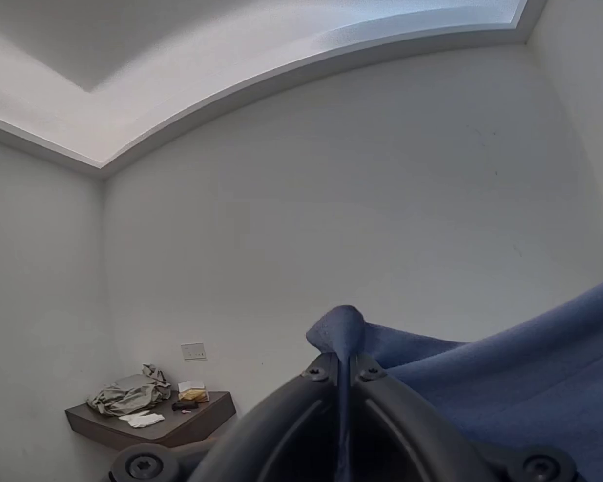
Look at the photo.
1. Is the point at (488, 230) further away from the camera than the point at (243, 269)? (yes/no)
no
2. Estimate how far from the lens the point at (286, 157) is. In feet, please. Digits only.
4.7
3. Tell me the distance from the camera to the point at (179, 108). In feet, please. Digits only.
5.1
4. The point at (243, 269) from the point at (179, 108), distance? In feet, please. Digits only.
3.7
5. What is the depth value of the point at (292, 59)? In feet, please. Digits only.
4.6
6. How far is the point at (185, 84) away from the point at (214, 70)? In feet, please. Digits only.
0.8
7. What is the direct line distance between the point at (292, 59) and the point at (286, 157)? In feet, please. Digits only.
2.0
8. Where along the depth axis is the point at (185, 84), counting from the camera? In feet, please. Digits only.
5.3
